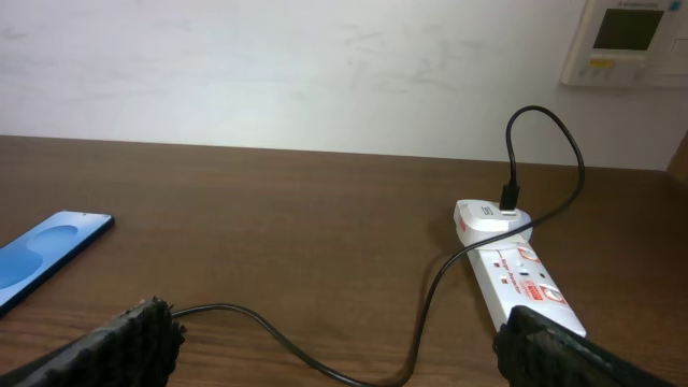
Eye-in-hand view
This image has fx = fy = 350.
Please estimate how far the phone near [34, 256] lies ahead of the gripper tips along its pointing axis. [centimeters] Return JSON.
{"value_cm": 21.6}

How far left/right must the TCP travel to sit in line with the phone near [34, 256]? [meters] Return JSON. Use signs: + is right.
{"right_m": -0.310}

